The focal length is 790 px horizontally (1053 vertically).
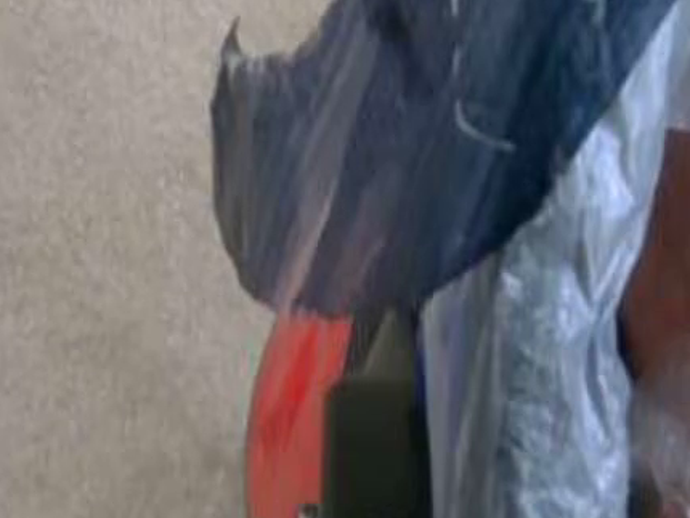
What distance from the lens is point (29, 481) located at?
1.200 ft

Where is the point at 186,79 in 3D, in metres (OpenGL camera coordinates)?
(-0.087, 0.074, -0.446)

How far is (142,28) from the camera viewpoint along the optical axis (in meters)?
0.44

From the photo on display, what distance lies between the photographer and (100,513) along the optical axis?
37.2 centimetres

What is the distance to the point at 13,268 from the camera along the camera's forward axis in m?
0.39

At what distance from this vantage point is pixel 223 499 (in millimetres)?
393

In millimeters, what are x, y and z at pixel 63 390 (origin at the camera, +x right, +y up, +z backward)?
(-137, -49, -381)

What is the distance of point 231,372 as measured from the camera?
41.2 centimetres

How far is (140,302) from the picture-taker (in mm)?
405

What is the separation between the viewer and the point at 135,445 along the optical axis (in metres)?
0.39

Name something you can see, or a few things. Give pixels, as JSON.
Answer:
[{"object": "clear plastic liner", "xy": [535, 457]}]
